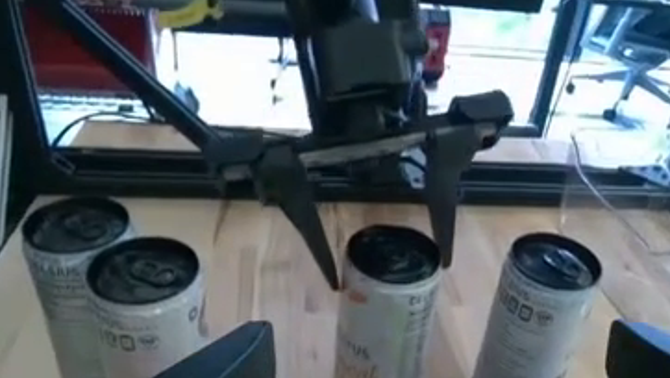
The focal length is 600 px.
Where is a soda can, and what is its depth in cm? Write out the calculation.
Position in the image: (391, 252)
Endpoints: (339, 311), (431, 324)
Size in the image = √((431 − 339)² + (324 − 311)²) = 93 px
Actual size ≈ 5.2 cm
Distance = focal length × actual size / size in the image = 600 × 5.2 / 93 = 33.5 cm
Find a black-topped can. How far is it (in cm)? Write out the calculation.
Position in the image: (145, 278)
Endpoints: (96, 323), (204, 303)
Size in the image = √((204 − 96)² + (323 − 303)²) = 110 px
Actual size ≈ 5.3 cm
Distance = focal length × actual size / size in the image = 600 × 5.3 / 110 = 28.9 cm
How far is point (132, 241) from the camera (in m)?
0.326
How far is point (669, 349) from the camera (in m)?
0.089
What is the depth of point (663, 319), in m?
0.569
